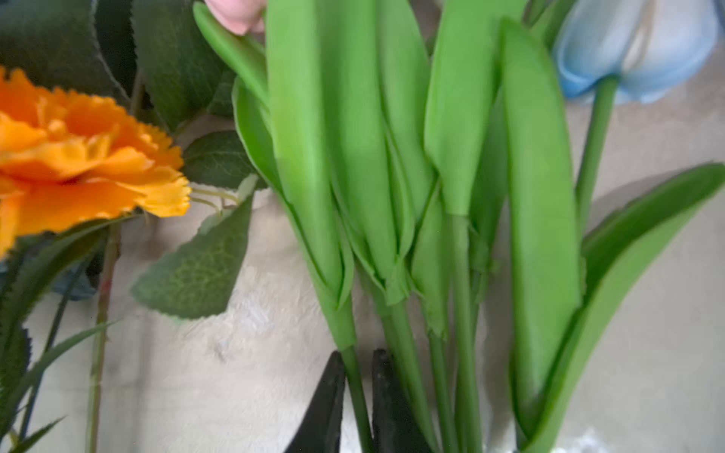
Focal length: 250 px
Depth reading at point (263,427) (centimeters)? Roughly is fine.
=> 10 cm
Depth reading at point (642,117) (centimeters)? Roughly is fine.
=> 9 cm
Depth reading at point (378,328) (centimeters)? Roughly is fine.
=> 10 cm
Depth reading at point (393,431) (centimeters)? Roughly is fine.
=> 6 cm
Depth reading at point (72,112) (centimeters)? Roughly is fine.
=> 6 cm
